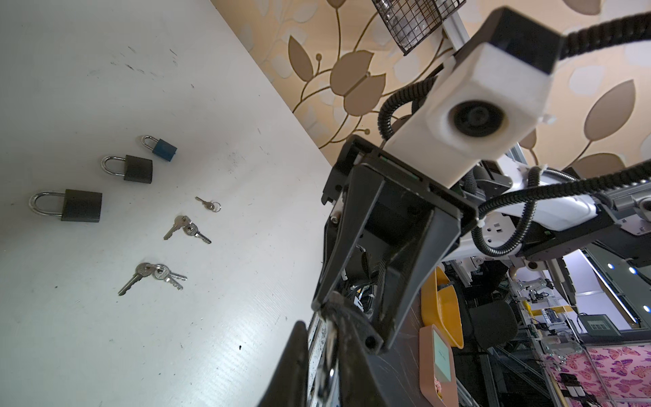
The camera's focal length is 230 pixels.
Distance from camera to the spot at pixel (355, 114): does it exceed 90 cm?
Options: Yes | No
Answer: No
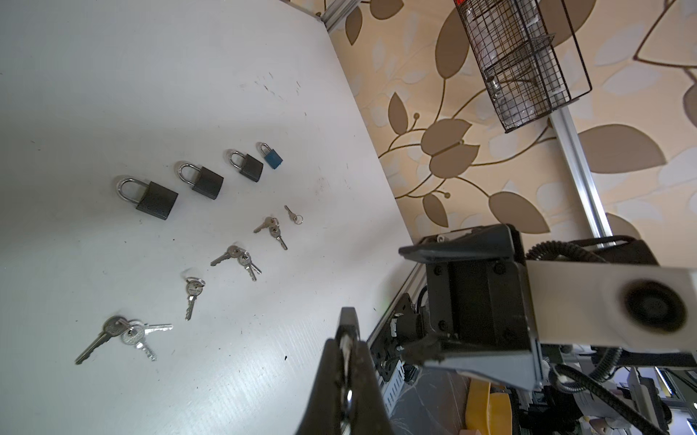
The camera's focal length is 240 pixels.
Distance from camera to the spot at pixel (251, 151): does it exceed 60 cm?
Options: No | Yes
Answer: No
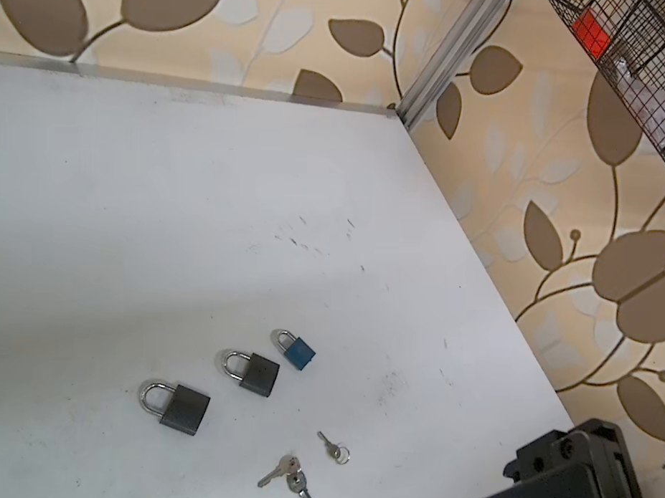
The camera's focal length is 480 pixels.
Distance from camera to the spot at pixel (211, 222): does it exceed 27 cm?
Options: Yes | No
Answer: Yes
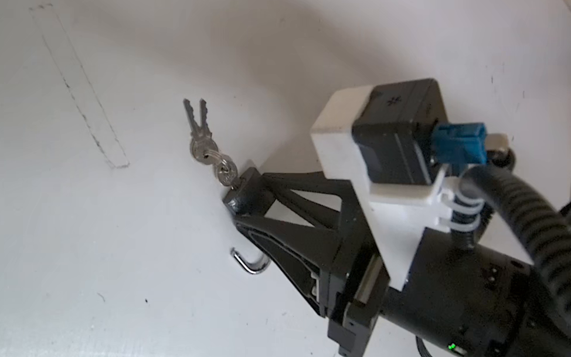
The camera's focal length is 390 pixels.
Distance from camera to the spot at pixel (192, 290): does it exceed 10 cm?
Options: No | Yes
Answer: Yes
